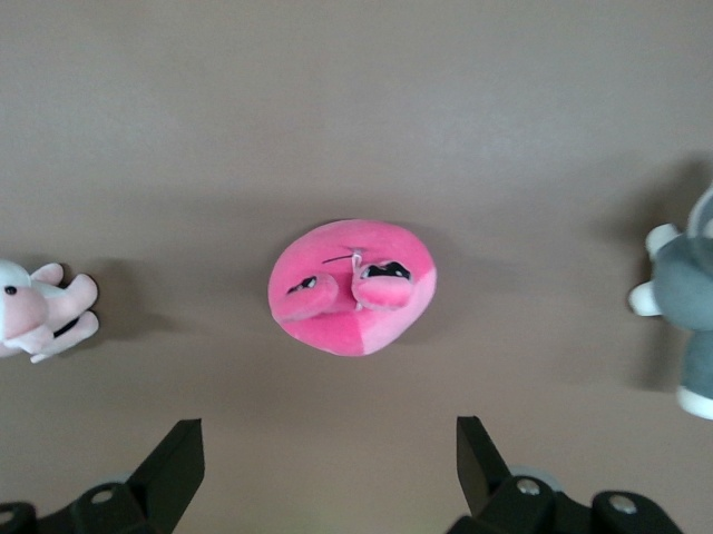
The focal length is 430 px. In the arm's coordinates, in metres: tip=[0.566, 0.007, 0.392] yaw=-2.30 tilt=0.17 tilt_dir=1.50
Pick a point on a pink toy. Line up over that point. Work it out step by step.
Pink toy: pixel (354, 280)
Where the gripper would land: (377, 285)
Gap right in the picture ~ -0.021 m
Gap up in the picture ~ -0.001 m
Picture right, in the arm's axes = (cos(yaw), sin(yaw)) = (cos(-2.30), sin(-2.30)) = (-0.666, -0.746)
Picture up, in the arm's axes = (-sin(yaw), cos(yaw)) = (0.746, -0.666)
Move = gap right * picture right + gap up * picture up = -0.021 * (-0.666, -0.746) + (-0.001) * (0.746, -0.666) = (0.013, 0.016) m
Goal = tip + move = (0.566, 0.007) + (0.013, 0.016) = (0.579, 0.023) m
Distance to move = sqrt(0.013**2 + 0.016**2) = 0.021 m
Lined up before the move (within 0.02 m)? 0.021 >= 0.02, so no
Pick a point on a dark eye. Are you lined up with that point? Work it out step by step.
Dark eye: pixel (308, 283)
Where the gripper would land: (377, 285)
Gap right in the picture ~ -0.064 m
Gap up in the picture ~ -0.005 m
Picture right, in the arm's axes = (cos(yaw), sin(yaw)) = (cos(-2.30), sin(-2.30)) = (-0.666, -0.746)
Picture up, in the arm's axes = (-sin(yaw), cos(yaw)) = (0.746, -0.666)
Move = gap right * picture right + gap up * picture up = -0.064 * (-0.666, -0.746) + (-0.005) * (0.746, -0.666) = (0.039, 0.051) m
Goal = tip + move = (0.566, 0.007) + (0.039, 0.051) = (0.605, 0.058) m
Distance to move = sqrt(0.039**2 + 0.051**2) = 0.064 m
Lined up (within 0.02 m)? 0.064 >= 0.02, so no
